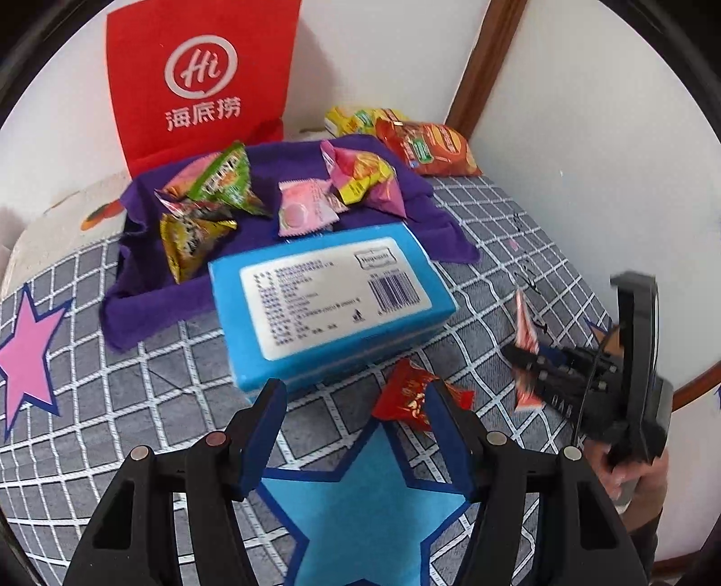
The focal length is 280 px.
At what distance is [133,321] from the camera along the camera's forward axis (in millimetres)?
161

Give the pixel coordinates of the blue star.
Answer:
[360, 509]

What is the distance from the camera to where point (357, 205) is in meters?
0.299

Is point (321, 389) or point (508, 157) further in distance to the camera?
point (508, 157)

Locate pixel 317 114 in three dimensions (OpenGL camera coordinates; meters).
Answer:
(-0.071, 0.371, -0.416)

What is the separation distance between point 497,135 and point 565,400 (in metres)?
0.639

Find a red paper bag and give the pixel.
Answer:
(198, 81)

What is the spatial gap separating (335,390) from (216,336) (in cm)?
10.0

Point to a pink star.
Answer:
(27,342)

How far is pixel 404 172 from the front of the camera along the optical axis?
1.024 feet

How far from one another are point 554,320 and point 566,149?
0.407m

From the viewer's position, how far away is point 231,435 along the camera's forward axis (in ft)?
0.246

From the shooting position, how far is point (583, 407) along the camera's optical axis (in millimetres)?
127

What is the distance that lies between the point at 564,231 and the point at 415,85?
456mm

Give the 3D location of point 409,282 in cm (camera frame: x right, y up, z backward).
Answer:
(3.7, 2.1, -18.5)

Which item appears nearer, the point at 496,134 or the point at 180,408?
the point at 180,408

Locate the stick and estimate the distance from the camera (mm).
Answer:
(525, 325), 228 mm

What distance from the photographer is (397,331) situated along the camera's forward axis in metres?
0.174

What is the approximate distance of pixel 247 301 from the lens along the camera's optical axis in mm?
153

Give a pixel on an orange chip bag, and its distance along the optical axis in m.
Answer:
(428, 144), 0.359 m

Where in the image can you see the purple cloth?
(134, 288)

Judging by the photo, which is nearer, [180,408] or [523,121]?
[180,408]

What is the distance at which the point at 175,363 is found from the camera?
0.175 meters
